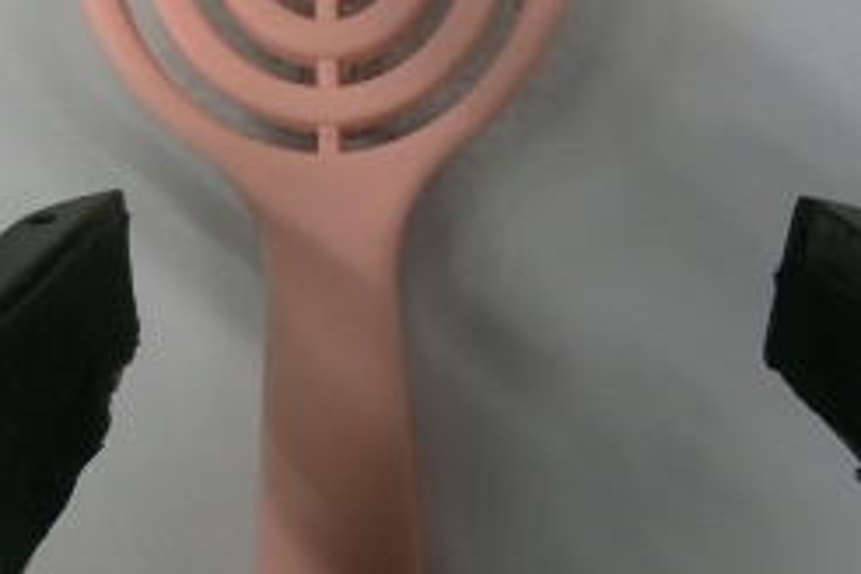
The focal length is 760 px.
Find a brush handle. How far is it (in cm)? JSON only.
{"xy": [341, 565], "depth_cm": 10.8}
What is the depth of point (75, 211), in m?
0.085
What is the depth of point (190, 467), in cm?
13.4
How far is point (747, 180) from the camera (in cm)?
14.0
